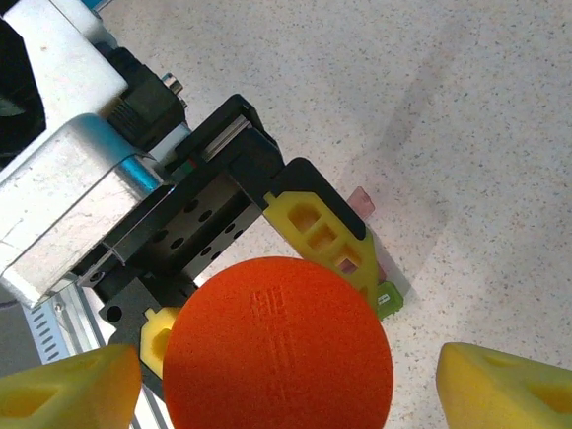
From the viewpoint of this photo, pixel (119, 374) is 81 mm away.
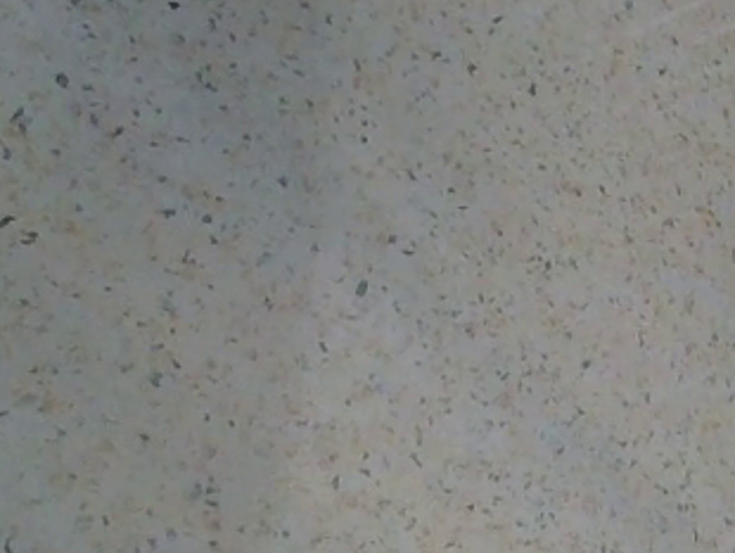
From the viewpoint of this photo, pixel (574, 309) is 325 mm away.
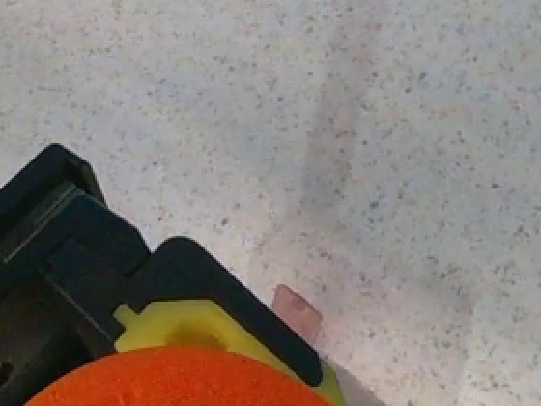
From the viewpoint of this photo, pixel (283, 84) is 476 mm away.
